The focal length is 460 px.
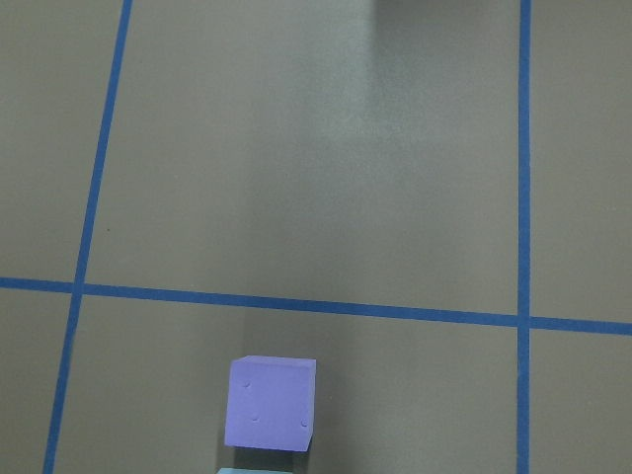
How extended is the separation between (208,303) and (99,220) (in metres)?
0.135

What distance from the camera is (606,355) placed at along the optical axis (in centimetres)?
38.3

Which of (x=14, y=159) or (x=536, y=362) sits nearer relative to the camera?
(x=536, y=362)

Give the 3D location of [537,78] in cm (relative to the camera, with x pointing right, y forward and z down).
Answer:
(20.9, 42.8, -14.8)

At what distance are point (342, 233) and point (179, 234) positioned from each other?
0.500 ft

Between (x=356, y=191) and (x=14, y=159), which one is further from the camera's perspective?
(x=14, y=159)

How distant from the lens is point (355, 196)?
1.383 feet

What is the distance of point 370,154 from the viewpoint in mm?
427

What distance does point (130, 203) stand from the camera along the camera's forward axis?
0.435 meters

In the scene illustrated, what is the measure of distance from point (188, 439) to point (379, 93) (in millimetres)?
360

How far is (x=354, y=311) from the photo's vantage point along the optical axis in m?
0.404

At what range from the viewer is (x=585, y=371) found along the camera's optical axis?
15.03 inches

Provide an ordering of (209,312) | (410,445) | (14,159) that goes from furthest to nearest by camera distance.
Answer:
(14,159) → (209,312) → (410,445)

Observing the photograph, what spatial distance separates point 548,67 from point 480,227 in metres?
0.169

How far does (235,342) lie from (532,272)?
0.269 meters

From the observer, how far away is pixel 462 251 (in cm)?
40.6

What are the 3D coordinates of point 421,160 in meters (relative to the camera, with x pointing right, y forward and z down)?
(0.097, 0.423, -0.070)

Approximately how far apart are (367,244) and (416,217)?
0.165 ft

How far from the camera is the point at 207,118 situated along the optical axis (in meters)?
0.444

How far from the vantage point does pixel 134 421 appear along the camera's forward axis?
40.0 cm

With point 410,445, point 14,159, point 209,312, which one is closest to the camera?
point 410,445

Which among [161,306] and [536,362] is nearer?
[536,362]

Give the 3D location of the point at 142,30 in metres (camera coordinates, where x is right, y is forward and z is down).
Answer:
(-0.178, 0.466, -0.210)
